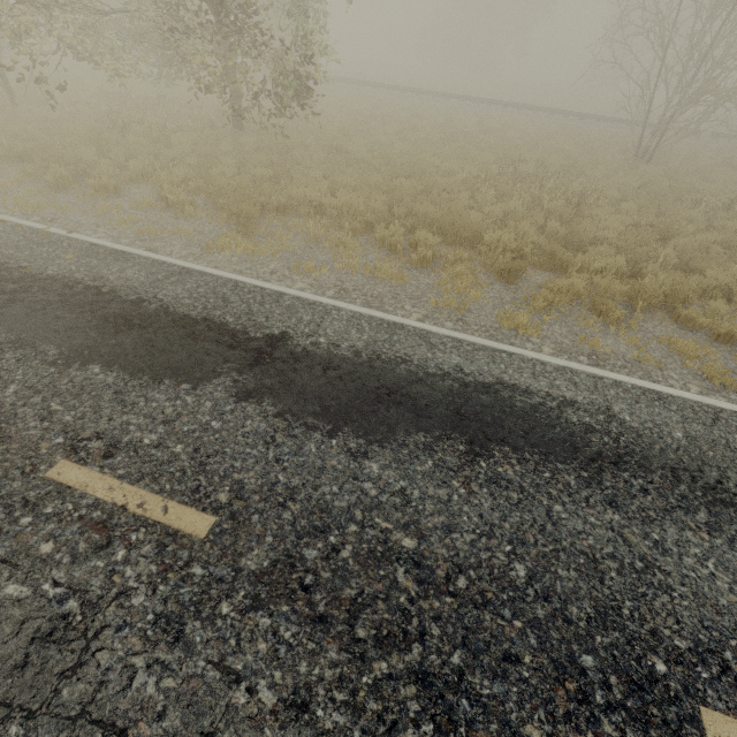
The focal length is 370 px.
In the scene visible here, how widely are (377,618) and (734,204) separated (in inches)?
648

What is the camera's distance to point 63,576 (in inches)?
99.7

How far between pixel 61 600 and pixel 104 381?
2136mm

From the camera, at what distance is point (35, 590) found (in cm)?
246

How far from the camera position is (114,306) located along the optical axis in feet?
16.1

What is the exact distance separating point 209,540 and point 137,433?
1.34 meters

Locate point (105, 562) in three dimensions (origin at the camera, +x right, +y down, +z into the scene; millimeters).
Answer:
(-1870, 1379, 2619)

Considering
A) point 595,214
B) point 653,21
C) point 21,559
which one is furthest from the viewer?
point 653,21

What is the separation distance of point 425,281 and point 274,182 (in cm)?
605

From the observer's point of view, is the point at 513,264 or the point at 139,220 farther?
the point at 139,220

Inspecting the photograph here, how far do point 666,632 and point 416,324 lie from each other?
4.04 meters

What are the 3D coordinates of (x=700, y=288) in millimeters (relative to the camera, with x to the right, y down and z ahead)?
(6219, -1498, 6898)

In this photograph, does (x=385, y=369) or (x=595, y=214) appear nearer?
(x=385, y=369)

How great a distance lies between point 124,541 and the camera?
2.73 meters

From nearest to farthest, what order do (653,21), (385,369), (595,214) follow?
(385,369)
(595,214)
(653,21)

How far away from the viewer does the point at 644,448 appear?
156 inches

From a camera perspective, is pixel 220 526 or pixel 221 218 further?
pixel 221 218

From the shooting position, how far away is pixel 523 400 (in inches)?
171

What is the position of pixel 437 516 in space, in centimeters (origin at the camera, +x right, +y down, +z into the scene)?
(58, 125, 312)

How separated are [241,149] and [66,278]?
9.16 m

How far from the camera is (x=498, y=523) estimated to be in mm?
3127

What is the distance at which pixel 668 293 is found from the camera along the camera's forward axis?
676 cm
